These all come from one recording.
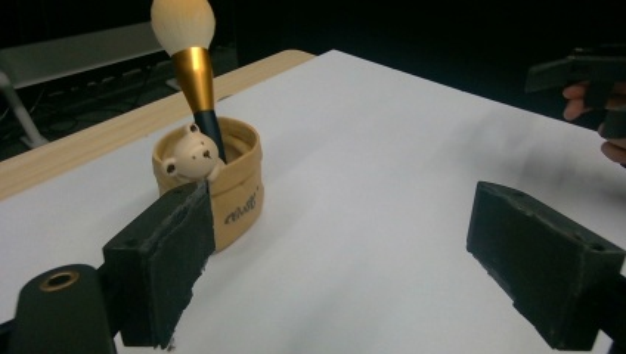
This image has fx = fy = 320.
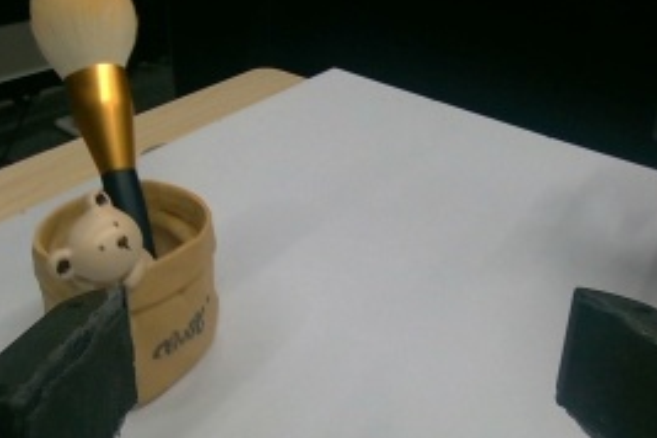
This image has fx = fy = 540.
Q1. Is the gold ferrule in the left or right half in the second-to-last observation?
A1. Left

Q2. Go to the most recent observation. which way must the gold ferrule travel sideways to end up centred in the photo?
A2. Right

